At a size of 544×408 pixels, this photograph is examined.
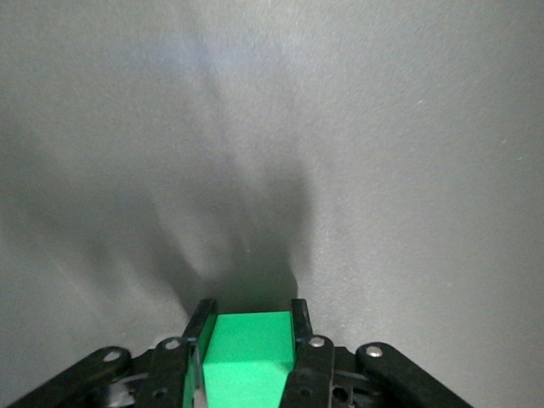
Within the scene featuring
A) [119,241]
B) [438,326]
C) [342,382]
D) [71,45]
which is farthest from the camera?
[438,326]

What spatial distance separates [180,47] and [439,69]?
0.109 m

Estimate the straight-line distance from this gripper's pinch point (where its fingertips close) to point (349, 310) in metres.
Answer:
0.049

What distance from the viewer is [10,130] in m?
0.133

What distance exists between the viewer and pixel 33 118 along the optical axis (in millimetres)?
133

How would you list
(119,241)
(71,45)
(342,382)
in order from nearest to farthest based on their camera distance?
1. (342,382)
2. (71,45)
3. (119,241)

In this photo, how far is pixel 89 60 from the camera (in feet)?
0.425

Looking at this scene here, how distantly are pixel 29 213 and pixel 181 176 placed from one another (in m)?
0.068

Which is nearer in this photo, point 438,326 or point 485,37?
point 485,37

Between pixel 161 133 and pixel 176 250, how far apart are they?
52mm

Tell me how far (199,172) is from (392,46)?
0.320 feet

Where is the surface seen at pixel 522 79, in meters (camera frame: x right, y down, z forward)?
(0.109, -0.057, 0.144)

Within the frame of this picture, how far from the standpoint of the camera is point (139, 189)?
0.143m

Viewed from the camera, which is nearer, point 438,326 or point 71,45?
point 71,45

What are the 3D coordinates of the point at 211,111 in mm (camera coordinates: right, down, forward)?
(-27, -40, 138)

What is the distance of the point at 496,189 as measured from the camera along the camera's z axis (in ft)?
0.512

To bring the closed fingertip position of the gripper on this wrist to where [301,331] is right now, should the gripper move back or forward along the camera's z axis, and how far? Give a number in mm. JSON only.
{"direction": "back", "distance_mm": 36}

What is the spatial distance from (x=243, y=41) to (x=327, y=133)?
0.051 meters

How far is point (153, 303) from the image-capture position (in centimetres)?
15.6

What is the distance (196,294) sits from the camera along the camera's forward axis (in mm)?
157

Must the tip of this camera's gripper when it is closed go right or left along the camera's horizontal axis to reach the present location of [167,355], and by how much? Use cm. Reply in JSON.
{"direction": "left", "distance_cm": 2.6}

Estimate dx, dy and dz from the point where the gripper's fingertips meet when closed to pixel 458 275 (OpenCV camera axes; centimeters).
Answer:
(10.4, -2.8, 0.1)

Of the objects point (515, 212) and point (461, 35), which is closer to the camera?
point (461, 35)

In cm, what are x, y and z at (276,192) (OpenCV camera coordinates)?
(0.1, -0.7, 14.8)

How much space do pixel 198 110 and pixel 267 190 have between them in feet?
0.147

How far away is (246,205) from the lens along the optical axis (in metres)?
0.148

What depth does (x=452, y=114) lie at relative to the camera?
0.145m
